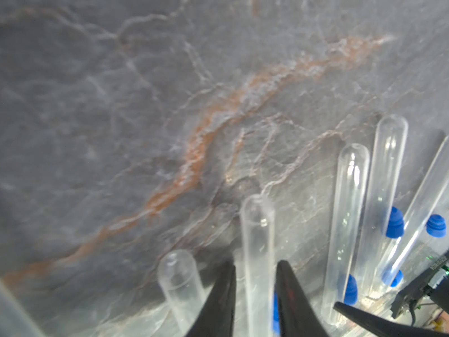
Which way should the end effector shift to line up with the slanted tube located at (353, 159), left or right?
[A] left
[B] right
B
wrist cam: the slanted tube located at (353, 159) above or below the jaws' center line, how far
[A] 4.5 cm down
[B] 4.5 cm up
B
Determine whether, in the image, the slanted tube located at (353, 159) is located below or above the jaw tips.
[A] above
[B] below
A
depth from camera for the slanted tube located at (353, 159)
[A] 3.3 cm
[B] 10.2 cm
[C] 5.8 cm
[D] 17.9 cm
B
